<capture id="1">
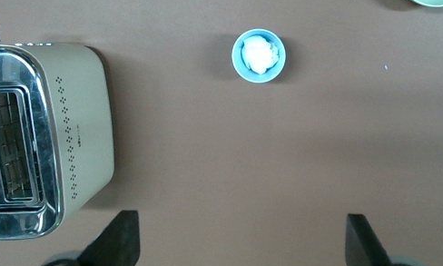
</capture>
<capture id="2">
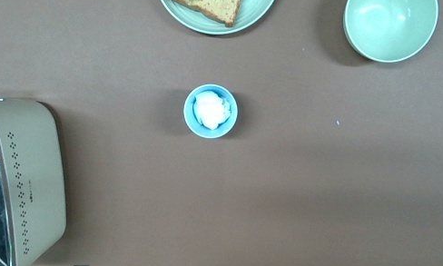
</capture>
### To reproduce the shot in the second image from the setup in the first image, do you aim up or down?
up

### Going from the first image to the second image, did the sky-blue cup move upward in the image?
no

